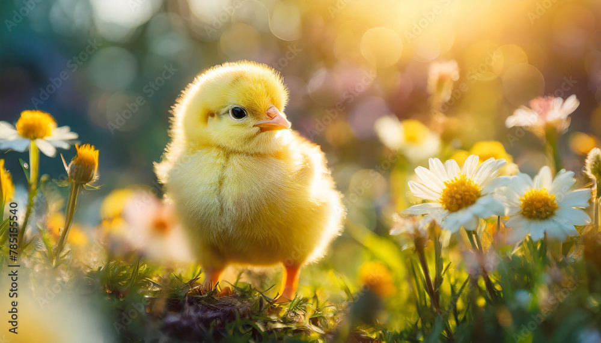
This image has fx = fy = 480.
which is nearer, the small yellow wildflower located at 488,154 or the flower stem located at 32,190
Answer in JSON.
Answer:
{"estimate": "flower stem"}
